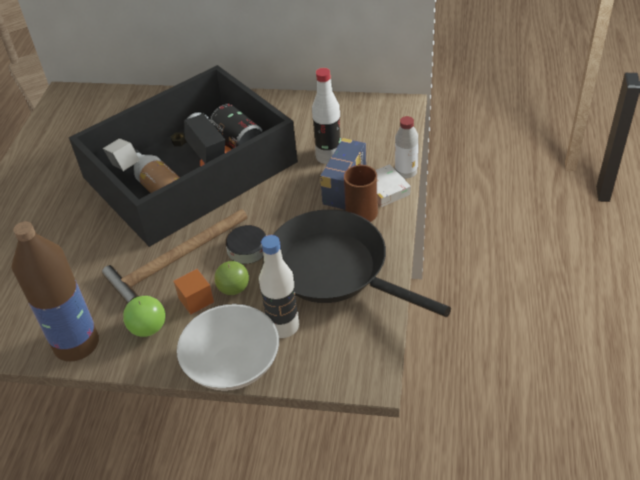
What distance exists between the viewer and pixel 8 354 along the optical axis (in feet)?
5.021

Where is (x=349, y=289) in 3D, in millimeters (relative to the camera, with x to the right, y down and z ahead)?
(58, 97, 1585)

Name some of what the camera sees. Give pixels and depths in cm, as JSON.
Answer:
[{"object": "bowl", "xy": [228, 347], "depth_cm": 150.5}, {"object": "cube", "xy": [193, 291], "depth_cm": 154.2}]

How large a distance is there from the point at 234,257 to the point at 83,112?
689 millimetres

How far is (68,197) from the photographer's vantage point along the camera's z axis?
1830mm

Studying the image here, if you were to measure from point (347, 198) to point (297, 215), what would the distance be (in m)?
0.127

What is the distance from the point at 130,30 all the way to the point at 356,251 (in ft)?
2.770

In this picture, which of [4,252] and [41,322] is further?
[4,252]

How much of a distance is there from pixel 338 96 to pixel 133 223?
63.6cm

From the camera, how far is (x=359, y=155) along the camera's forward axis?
1.746m

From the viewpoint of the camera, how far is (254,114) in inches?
74.48

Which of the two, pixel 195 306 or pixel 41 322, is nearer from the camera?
pixel 41 322

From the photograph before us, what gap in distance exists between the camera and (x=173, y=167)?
1.875m

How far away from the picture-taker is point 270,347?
4.818ft

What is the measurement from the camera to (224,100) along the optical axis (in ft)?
6.524

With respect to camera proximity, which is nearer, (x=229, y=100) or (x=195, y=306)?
(x=195, y=306)

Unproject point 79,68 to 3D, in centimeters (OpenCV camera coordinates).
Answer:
(-62.8, -44.8, 211.2)

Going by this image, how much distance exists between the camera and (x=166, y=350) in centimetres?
151.4
